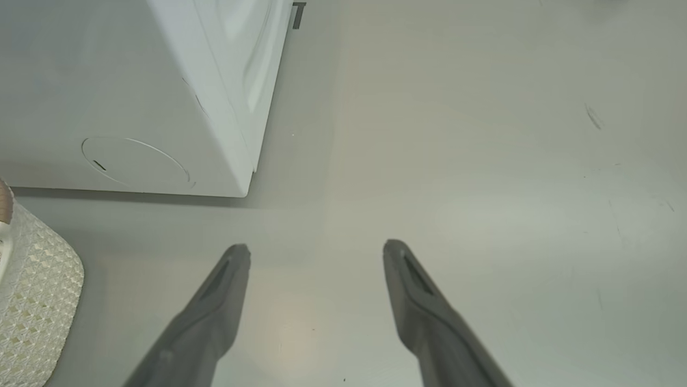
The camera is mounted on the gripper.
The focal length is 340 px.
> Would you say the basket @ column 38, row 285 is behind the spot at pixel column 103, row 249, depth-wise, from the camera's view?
Nope
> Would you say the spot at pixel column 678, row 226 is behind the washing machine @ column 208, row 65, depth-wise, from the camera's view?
Yep
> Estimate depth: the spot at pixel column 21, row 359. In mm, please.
I'd estimate 260 mm.
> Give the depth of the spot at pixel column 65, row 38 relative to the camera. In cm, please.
20.8 cm from the camera.
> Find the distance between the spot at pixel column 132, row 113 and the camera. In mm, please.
Estimated at 269 mm.
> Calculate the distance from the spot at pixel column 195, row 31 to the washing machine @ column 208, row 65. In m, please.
I get 0.030 m.
